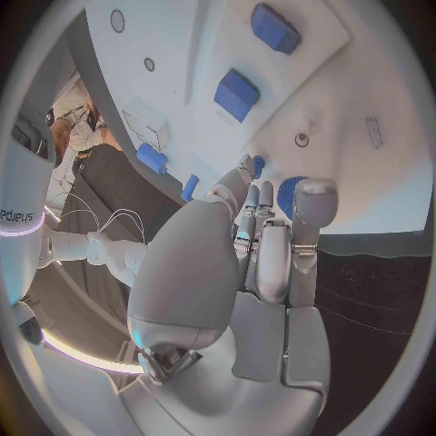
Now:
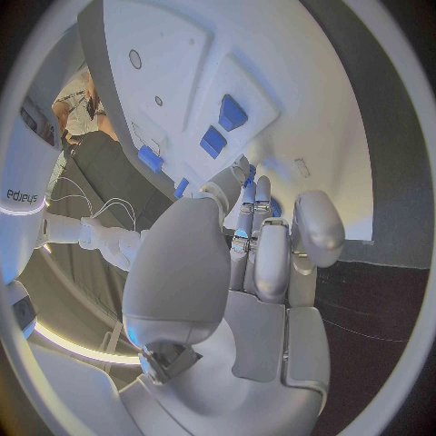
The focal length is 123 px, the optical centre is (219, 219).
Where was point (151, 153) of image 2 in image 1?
[151, 150]
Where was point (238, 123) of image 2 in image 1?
[288, 43]
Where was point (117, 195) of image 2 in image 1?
[124, 206]
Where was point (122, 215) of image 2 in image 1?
[131, 226]
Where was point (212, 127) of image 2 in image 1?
[233, 71]
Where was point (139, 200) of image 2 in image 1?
[149, 209]
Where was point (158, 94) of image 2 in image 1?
[148, 55]
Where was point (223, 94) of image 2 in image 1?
[253, 5]
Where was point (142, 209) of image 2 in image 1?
[153, 218]
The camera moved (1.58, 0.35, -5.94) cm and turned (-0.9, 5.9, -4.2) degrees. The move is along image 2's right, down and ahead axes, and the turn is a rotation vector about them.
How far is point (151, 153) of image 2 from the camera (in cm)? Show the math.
Same point in image 1: (151, 150)
Lens distortion: too large to triangulate
Depth by eye ≈ 25.4 cm
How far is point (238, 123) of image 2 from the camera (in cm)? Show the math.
Same point in image 1: (288, 43)
Lens distortion: too large to triangulate
Depth by eye ≈ 8.8 cm
